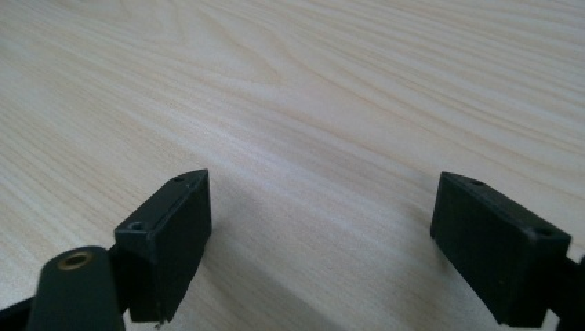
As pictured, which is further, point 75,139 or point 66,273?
point 75,139

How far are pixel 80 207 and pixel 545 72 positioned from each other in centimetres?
20.8

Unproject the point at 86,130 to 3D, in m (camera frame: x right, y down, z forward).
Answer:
(-0.086, -0.015, 0.125)

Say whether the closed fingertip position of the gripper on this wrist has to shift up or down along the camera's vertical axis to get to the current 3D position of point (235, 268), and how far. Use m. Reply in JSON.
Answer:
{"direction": "down", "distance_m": 0.027}

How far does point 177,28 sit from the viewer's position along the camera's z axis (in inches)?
6.20

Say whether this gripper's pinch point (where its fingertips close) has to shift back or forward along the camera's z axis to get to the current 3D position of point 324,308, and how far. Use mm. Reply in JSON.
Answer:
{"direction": "back", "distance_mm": 20}

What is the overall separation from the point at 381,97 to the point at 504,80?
0.060m

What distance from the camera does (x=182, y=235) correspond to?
0.229 feet

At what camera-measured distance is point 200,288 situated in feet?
0.311

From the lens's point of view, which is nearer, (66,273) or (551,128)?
(66,273)

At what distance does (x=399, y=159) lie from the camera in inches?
4.66

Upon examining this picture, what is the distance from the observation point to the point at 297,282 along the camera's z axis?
96mm

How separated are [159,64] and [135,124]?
1.44 inches

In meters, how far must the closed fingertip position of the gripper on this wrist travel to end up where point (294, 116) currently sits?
0.033

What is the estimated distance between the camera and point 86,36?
0.154m

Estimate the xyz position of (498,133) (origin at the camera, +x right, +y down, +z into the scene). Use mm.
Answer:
(86, -13, 124)

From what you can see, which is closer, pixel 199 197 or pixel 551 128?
pixel 199 197

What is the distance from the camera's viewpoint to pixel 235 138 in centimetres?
12.3

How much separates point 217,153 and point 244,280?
0.163 feet

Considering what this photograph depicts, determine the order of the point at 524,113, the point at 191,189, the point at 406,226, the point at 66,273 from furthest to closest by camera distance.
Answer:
1. the point at 524,113
2. the point at 406,226
3. the point at 191,189
4. the point at 66,273

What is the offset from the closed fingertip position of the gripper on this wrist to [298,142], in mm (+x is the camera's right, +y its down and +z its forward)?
(-6, -16, 10)

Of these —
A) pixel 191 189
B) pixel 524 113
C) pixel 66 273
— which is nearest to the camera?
pixel 66 273

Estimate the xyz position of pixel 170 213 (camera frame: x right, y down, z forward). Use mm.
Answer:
(-26, 10, 65)

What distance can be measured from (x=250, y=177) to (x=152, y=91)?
0.064 meters

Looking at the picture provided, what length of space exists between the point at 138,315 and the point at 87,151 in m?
0.085

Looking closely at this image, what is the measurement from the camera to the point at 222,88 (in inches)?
5.36

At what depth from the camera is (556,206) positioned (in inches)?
4.26
